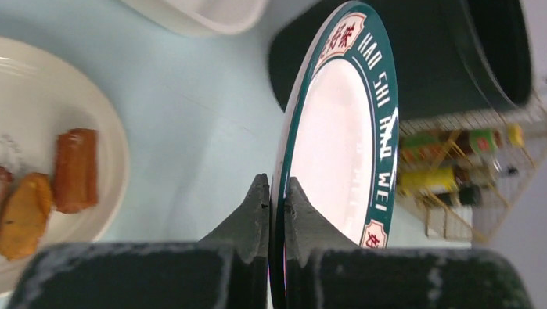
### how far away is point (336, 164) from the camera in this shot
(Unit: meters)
Maybe 0.220 m.

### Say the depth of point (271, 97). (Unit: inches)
That's 18.8 in.

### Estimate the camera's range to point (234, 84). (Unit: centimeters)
Looks like 44.0 cm.

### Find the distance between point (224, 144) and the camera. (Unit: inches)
I'd say 16.4 in.

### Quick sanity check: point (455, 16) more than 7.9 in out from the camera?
yes

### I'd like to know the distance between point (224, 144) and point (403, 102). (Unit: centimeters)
Estimated: 21.5 cm.

